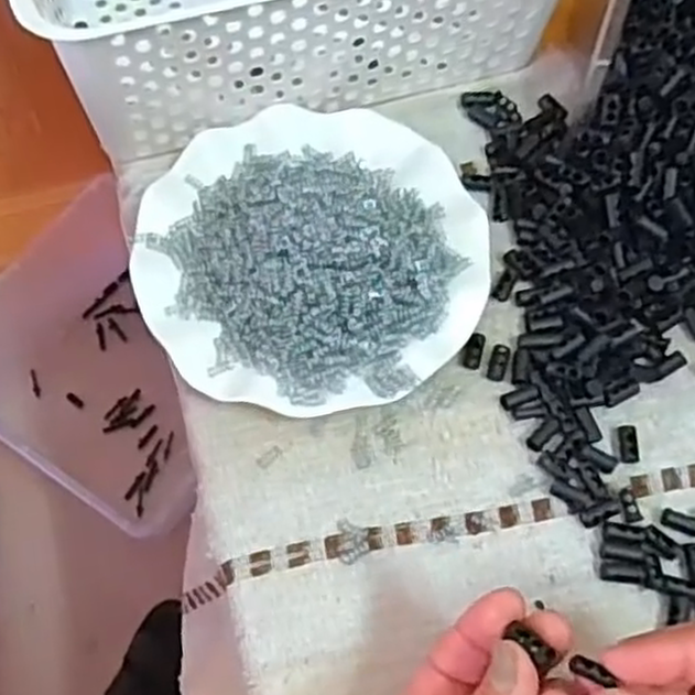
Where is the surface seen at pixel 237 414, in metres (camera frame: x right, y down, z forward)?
(-0.056, 0.034, 0.425)

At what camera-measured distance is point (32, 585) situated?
84.9 centimetres

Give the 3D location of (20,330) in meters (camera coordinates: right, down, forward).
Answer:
(-0.364, -0.018, 0.928)

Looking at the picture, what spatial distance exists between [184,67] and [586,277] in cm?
23.7

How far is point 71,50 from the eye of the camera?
0.41m

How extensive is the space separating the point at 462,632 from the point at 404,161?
0.27 meters

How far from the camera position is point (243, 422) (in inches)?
16.71

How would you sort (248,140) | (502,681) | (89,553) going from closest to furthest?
(502,681) < (248,140) < (89,553)

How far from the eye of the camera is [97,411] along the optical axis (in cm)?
93.9

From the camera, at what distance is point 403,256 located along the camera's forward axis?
434mm

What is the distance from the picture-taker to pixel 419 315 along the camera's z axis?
1.420 ft

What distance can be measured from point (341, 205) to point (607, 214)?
0.481 feet

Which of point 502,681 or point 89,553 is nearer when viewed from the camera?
point 502,681

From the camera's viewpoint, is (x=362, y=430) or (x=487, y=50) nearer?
(x=362, y=430)

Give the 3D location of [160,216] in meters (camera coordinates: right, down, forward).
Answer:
(-0.101, -0.070, 0.454)

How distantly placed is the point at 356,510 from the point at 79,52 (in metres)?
0.26

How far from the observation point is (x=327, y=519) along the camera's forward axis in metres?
0.41

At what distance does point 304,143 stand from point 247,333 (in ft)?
0.42

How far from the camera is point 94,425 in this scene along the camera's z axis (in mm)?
938

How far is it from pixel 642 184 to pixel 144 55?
0.879ft

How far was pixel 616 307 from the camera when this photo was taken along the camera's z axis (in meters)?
0.45

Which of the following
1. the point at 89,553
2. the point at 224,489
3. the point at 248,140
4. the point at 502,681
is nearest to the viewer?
the point at 502,681

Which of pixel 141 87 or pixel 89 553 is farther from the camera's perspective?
pixel 89 553
